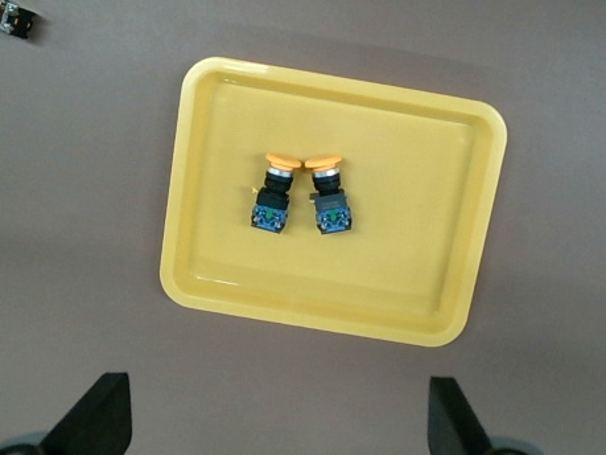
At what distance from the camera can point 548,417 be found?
60.1 cm

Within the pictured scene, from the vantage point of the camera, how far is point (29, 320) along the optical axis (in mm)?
607

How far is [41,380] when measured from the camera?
0.623 meters

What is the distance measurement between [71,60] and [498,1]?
451 mm

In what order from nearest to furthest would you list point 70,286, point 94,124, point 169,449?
point 94,124 → point 70,286 → point 169,449

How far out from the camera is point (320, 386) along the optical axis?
0.607 m

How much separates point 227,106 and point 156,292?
0.227m

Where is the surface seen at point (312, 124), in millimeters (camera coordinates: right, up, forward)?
(10, 109, 541)

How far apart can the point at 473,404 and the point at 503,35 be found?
416mm

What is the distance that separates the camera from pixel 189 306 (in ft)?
1.869

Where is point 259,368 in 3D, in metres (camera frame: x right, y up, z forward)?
(-0.050, -0.163, 0.605)

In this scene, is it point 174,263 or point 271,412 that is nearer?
point 174,263

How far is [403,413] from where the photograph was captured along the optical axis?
23.96 inches

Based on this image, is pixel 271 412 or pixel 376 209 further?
pixel 271 412

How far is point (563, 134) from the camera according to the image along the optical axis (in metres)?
0.530

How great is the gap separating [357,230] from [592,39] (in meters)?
0.316

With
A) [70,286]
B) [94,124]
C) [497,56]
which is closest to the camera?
[497,56]

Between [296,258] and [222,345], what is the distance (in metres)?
0.136

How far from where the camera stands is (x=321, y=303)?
1.911 feet

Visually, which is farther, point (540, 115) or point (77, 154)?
point (77, 154)

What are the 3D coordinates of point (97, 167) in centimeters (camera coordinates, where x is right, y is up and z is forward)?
(-22.6, 6.6, 56.3)

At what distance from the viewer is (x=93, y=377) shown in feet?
2.032

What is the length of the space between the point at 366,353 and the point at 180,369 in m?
0.219
